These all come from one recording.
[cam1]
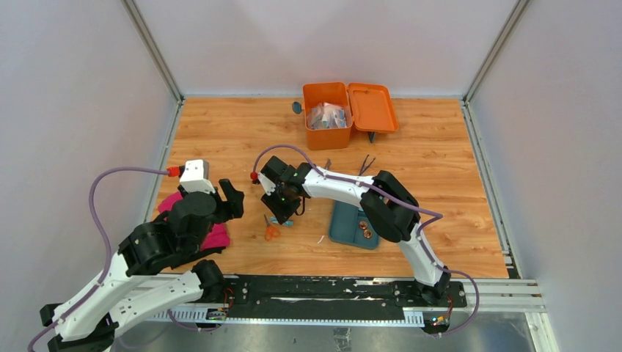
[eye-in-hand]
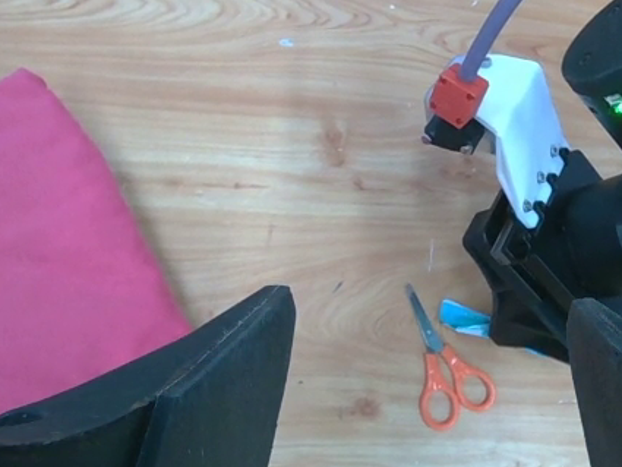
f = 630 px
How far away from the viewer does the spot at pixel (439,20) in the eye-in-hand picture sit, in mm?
454 mm
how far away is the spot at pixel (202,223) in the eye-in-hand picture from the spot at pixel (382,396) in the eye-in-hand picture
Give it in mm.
152 mm
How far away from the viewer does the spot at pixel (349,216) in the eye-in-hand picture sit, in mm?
411 mm
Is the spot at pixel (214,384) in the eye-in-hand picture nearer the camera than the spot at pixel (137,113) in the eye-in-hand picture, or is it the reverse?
The spot at pixel (214,384) in the eye-in-hand picture
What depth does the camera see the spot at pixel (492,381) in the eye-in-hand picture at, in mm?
384 mm
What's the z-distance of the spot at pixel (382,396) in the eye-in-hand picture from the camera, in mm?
382 mm
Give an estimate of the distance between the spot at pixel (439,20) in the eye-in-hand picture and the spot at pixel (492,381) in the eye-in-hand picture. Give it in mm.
261 mm
